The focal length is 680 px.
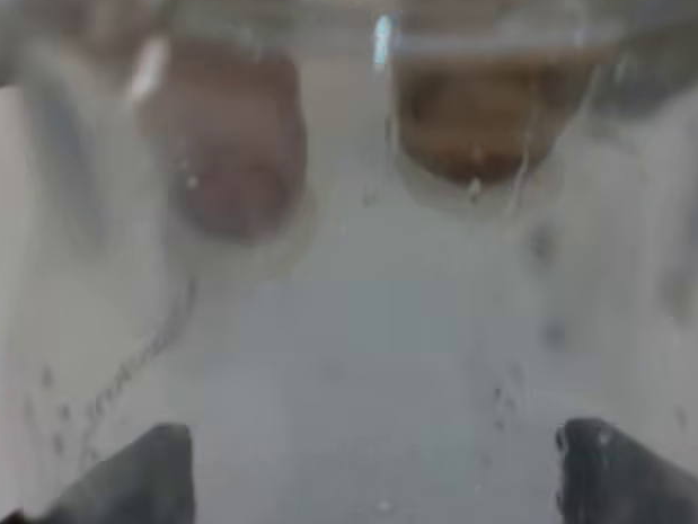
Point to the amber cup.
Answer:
[484,117]

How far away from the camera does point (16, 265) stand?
0.646ft

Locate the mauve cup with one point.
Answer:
(230, 150)

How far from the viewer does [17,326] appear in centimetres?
18.1

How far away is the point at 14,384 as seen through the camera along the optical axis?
0.550 ft

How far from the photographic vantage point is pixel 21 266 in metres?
0.20

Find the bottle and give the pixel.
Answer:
[360,365]

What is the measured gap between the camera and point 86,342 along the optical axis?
0.598 ft

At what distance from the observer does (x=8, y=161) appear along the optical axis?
23.3 cm

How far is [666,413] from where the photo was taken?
16.4 centimetres

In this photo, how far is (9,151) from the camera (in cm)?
23.7
